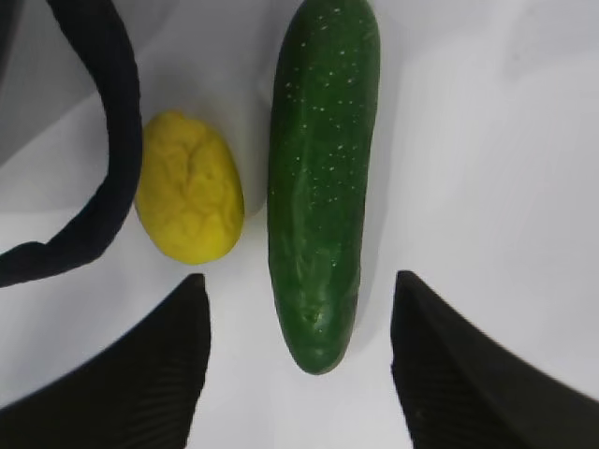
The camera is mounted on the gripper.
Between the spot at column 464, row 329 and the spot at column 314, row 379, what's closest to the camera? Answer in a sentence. Of the spot at column 464, row 329 and the spot at column 314, row 379, the lower depth value goes to the spot at column 464, row 329.
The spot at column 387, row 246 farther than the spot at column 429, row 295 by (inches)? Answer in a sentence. How much farther the spot at column 387, row 246 is than the spot at column 429, row 295 from the camera: 6.4 inches.
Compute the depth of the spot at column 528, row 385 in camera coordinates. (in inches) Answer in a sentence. In camera coordinates, the spot at column 528, row 385 has a depth of 2.8 inches.
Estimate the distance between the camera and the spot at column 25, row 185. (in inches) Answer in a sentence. Along the camera's viewing axis, the spot at column 25, row 185 is 11.3 inches out.
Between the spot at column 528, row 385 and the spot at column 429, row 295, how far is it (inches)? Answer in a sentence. Going straight from the spot at column 429, row 295 to the spot at column 528, row 385 covers 1.4 inches.
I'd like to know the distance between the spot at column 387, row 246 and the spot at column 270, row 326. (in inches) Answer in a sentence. The direct distance between the spot at column 387, row 246 and the spot at column 270, row 326 works out to 3.4 inches.
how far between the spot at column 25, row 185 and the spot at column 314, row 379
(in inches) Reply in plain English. Straight-line distance, the spot at column 25, row 185 to the spot at column 314, row 379: 8.5 inches.
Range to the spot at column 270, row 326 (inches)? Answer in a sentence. Along the camera's viewing axis, the spot at column 270, row 326 is 11.1 inches out.
